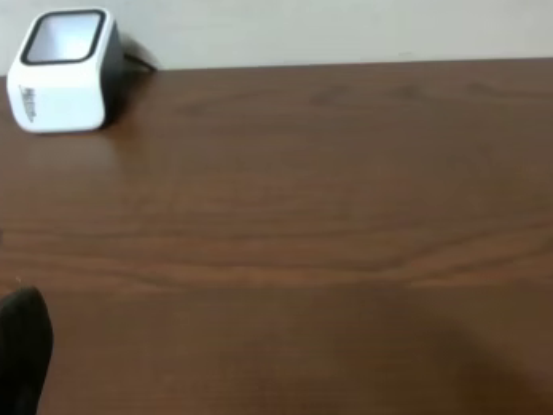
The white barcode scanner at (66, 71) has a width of 10 cm.
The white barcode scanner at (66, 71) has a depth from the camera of 47 cm.
